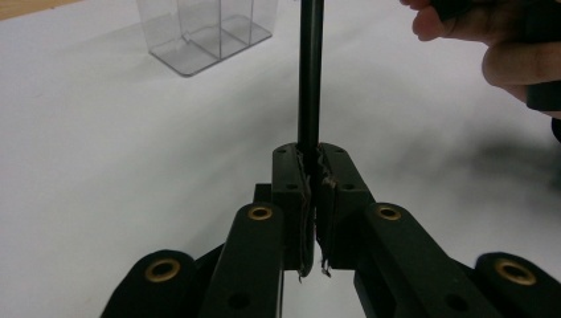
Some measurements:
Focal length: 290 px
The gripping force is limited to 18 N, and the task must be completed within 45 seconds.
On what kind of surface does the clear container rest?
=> The clear container rests on a plain white surface.
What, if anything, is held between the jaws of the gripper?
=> The gripper is holding a thin, dark, straight rod.
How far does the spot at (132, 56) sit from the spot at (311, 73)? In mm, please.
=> about 254 mm
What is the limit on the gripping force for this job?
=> The gripping force is limited to 18 N.
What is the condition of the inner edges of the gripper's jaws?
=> Ragged and torn
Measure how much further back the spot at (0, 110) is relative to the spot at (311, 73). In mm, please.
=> about 130 mm
